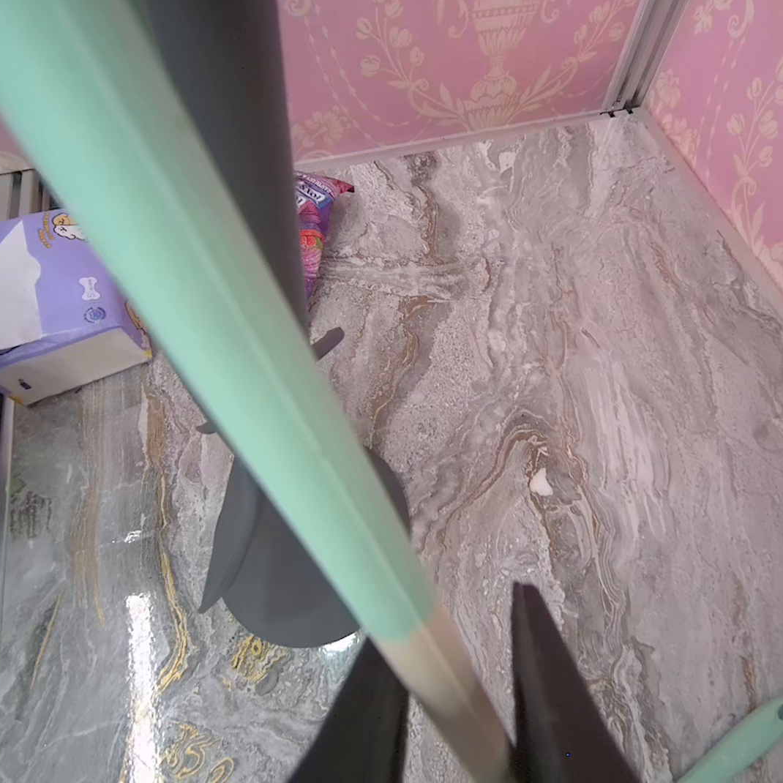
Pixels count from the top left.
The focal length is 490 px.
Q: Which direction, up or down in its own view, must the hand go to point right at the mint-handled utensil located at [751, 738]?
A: down
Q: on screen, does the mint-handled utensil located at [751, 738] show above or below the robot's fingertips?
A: below
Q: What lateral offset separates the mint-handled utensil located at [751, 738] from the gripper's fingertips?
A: right: 0.197 m
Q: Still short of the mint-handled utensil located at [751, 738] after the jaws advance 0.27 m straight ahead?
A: no
